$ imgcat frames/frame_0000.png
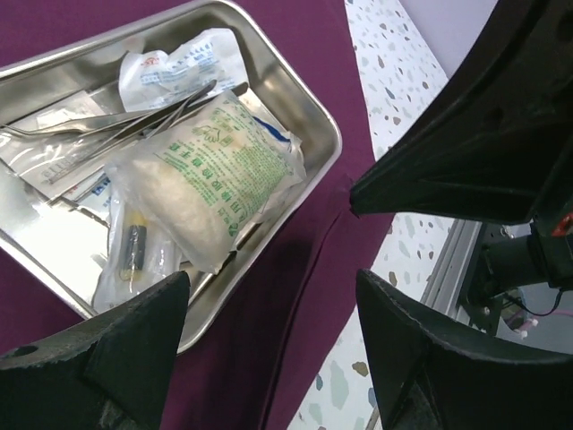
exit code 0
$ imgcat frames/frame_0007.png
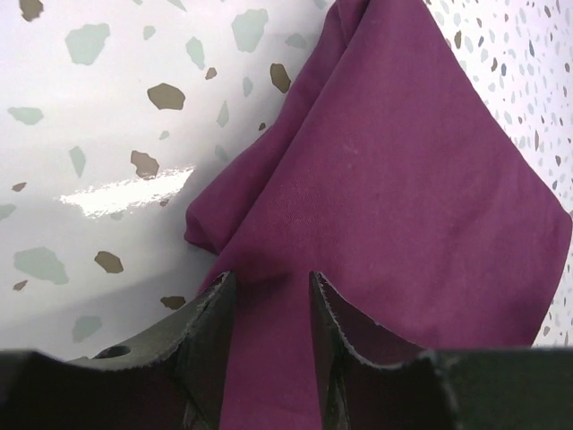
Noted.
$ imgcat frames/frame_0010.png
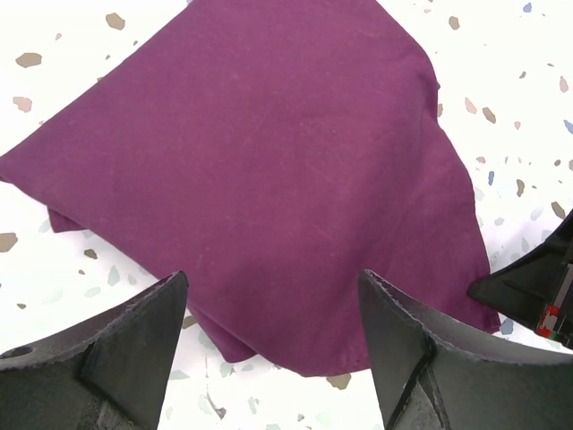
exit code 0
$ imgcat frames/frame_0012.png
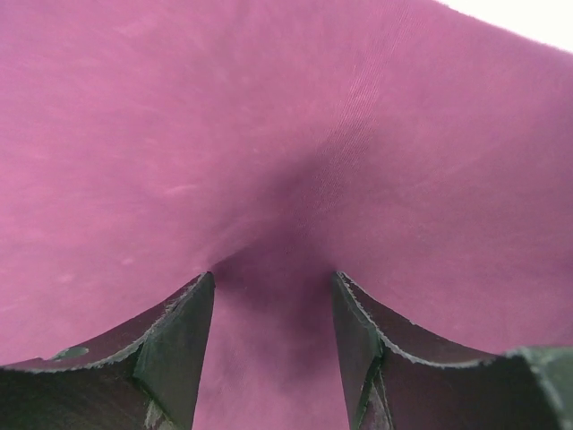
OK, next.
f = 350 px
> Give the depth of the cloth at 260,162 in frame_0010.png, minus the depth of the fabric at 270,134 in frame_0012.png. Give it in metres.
0.088 m
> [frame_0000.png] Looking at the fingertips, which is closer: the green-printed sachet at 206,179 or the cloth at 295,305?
The green-printed sachet
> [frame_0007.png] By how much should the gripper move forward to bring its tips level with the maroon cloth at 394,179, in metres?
Roughly 0.060 m
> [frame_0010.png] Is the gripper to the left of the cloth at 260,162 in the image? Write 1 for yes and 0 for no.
0
